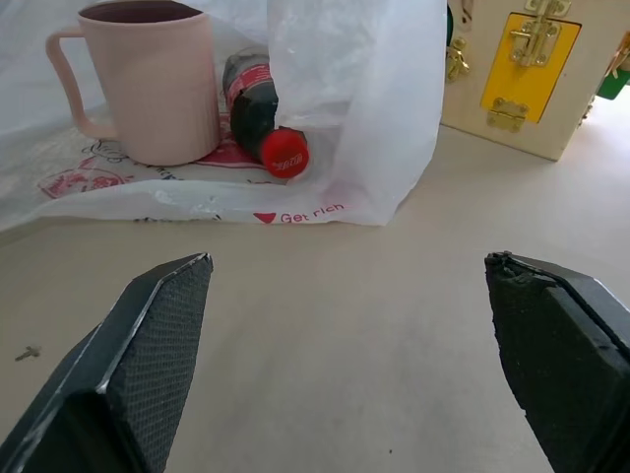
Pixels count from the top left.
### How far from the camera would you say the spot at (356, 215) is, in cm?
roughly 21.8 centimetres

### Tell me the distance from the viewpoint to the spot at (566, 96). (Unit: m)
roughly 0.273 metres

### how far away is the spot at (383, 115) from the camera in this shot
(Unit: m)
roughly 0.181 metres

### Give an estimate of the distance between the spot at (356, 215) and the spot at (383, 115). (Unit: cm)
roughly 5.8 centimetres

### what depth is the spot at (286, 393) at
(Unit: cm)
roughly 13.8 centimetres

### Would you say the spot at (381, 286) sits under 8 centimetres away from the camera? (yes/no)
no

